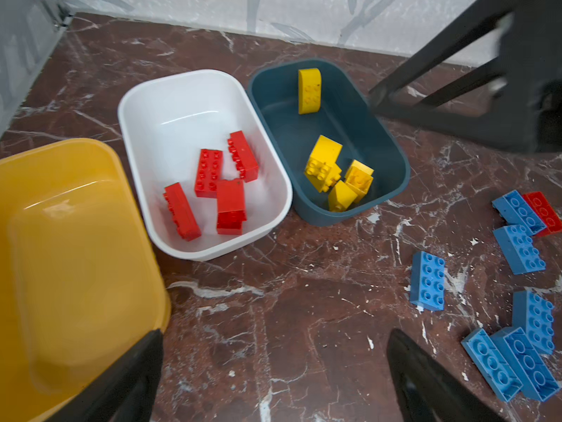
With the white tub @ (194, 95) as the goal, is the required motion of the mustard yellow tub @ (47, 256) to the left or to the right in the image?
right
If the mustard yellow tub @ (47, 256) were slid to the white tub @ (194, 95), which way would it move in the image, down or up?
up
